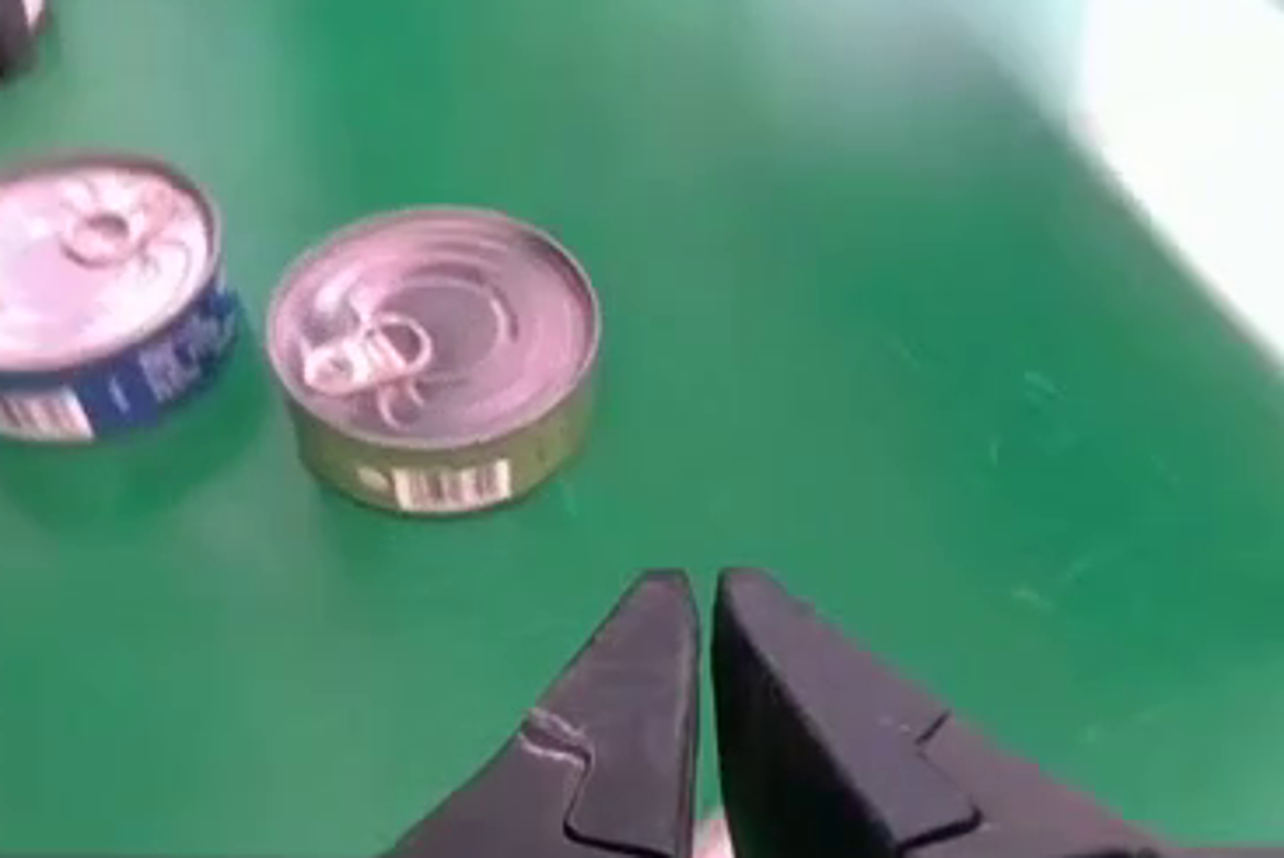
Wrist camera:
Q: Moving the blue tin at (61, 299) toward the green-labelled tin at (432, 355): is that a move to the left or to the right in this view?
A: right
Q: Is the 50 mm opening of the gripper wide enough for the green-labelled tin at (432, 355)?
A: no
